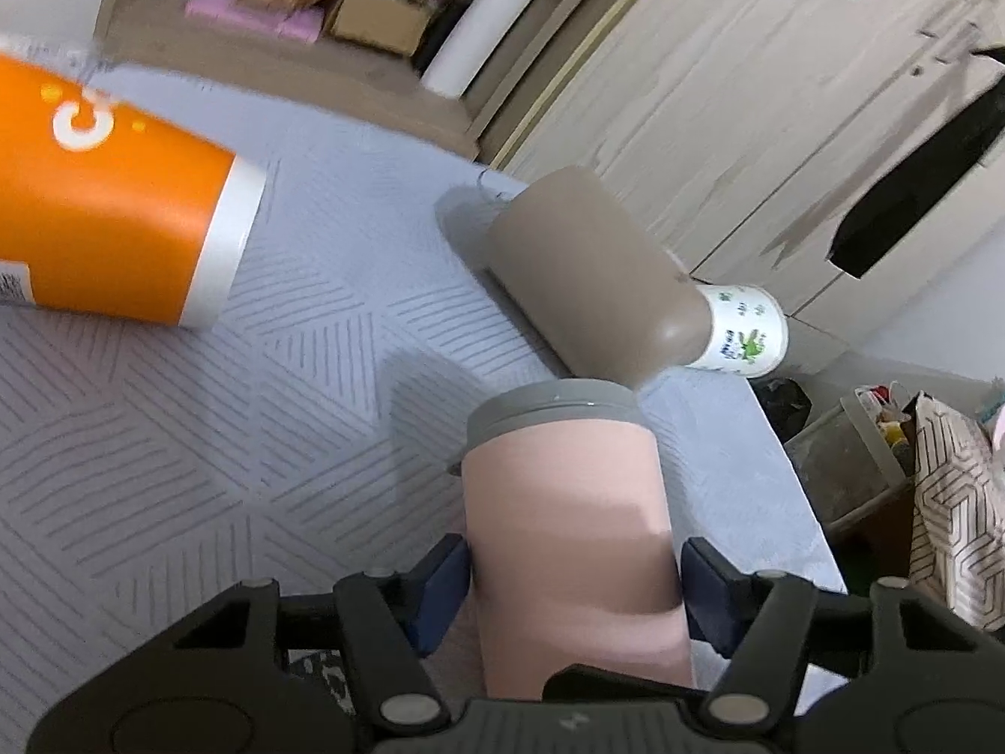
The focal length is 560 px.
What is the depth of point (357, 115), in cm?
50.3
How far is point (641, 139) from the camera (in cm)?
61.9
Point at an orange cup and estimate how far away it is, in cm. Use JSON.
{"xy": [157, 192], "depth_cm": 11.5}
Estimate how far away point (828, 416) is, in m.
1.060
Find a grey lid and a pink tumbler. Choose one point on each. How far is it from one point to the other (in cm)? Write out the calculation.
Grey lid: at (573, 399), depth ≈ 15.1 cm
Pink tumbler: at (565, 504), depth ≈ 13.5 cm
Difference in the image plane ≈ 2.6 cm
Depth difference = 15.1 - 13.5 = 1.6 cm
Straight-line distance = sqrt(difference in the image plane^2 + depth difference^2) = sqrt(2.6^2 + 1.6^2) = 3.1 cm
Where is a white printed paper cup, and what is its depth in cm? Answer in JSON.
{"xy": [749, 338], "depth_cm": 35.3}
